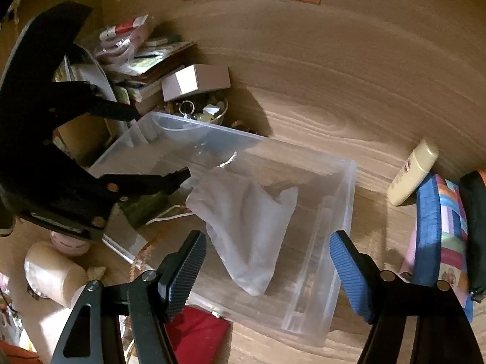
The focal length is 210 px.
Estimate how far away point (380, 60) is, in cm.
17.9
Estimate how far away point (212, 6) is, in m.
0.200
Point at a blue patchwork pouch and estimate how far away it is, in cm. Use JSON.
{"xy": [439, 237], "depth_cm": 15.4}
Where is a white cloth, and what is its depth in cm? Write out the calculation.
Pixel: (250, 223)
Edges: (197, 216), (281, 244)
Apparent span = sqrt((281 - 197)^2 + (244 - 216)^2) = 89 px
Physical span: about 7.4 cm
Distance from the camera = focal length * physical span / apparent span = 210 * 7.4 / 89 = 17.5 cm
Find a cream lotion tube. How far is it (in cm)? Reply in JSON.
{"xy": [412, 173], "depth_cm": 20.9}
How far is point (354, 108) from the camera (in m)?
0.236
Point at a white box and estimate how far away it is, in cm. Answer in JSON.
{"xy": [195, 81], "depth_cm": 21.9}
